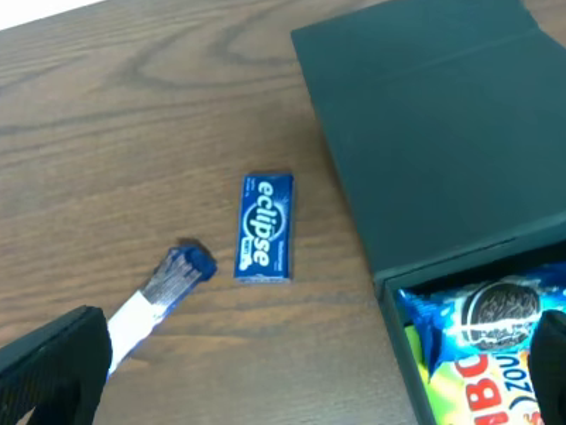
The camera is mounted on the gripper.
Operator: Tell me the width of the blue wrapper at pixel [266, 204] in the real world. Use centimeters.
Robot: 3.7 cm.
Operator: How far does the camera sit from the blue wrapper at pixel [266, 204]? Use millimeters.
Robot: 334 mm.
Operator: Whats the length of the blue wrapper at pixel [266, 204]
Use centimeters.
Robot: 7.8 cm.
